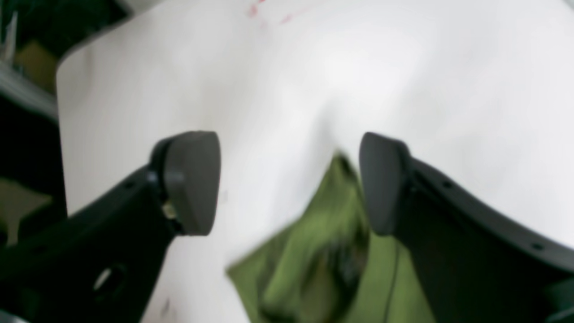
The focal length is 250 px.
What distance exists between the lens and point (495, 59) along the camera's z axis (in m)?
0.271

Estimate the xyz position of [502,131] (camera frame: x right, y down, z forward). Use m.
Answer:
(0.211, -0.030, 0.239)

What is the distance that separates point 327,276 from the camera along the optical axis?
221mm

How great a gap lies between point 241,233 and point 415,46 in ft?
0.982

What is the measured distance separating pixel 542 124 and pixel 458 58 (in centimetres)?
10.8

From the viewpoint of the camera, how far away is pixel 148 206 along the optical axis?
7.3 centimetres

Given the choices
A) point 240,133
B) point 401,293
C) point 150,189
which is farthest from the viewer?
point 240,133

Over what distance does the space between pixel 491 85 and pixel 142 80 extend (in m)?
0.455

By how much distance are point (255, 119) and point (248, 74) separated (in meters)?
0.074

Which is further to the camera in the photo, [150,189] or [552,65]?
[552,65]

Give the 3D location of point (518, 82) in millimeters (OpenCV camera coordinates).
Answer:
(243, -83, 256)

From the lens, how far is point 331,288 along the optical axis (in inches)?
8.56

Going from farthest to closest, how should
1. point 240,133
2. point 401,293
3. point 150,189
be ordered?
point 240,133, point 401,293, point 150,189

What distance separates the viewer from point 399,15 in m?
0.322

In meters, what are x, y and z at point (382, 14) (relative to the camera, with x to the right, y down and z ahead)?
(0.127, -0.198, 0.328)

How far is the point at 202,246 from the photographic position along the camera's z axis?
25.7 cm

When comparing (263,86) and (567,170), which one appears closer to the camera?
(567,170)

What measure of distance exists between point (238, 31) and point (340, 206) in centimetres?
30.1

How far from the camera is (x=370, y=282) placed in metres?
0.212

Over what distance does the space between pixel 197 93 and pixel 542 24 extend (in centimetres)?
42.7

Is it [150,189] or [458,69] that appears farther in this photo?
[458,69]

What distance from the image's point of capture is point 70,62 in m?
0.433

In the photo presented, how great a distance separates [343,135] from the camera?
0.885 feet
